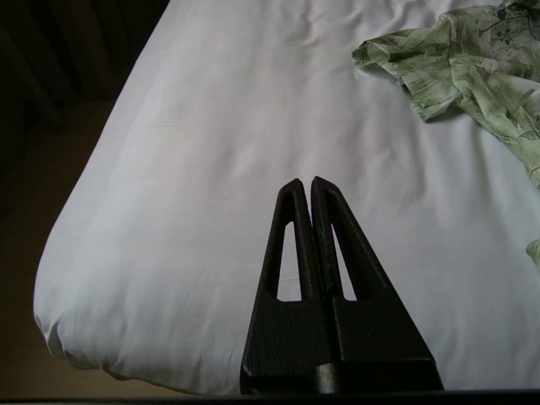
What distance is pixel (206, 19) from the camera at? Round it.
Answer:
50 centimetres
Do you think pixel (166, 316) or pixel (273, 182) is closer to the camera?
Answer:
pixel (166, 316)
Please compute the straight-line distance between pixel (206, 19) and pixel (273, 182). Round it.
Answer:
30 centimetres
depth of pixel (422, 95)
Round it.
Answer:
42 centimetres
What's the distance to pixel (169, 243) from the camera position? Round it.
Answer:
28 centimetres
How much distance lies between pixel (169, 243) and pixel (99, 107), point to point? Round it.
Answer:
124 centimetres
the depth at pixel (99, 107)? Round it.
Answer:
133 centimetres
